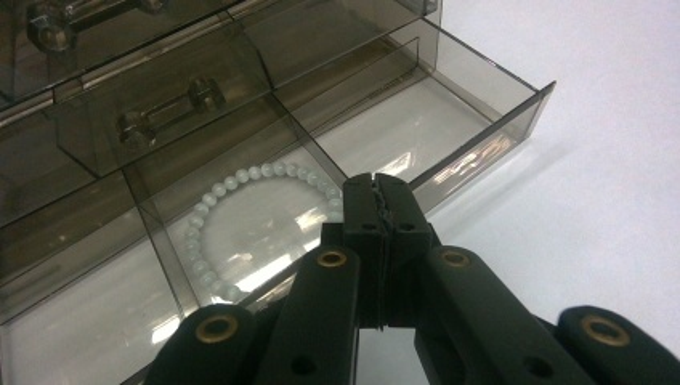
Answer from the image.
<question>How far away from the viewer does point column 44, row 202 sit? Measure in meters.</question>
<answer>~0.120 meters.</answer>
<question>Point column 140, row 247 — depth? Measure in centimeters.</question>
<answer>~14.7 centimeters.</answer>
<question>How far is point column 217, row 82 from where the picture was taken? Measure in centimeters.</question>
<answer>~12.1 centimeters.</answer>
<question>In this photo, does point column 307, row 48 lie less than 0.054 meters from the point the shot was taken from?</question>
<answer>No.</answer>
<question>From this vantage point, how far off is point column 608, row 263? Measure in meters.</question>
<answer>~0.116 meters.</answer>
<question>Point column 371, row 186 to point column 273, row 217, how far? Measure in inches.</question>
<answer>~2.4 inches.</answer>
